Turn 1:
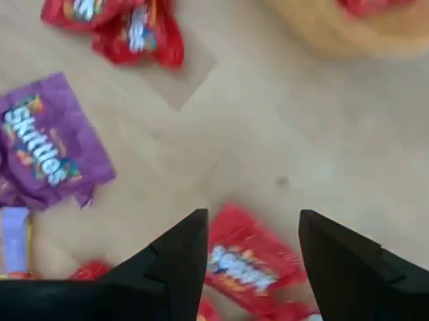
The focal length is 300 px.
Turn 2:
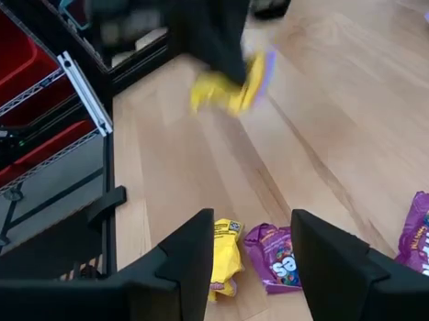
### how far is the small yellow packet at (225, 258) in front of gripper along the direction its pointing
0.090 m

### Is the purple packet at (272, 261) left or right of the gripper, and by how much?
right: 0.026 m

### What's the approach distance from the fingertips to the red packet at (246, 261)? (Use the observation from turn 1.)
0.082 m

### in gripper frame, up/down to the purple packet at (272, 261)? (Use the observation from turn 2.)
down: 0.092 m

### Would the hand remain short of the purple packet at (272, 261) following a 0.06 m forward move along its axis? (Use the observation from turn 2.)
yes

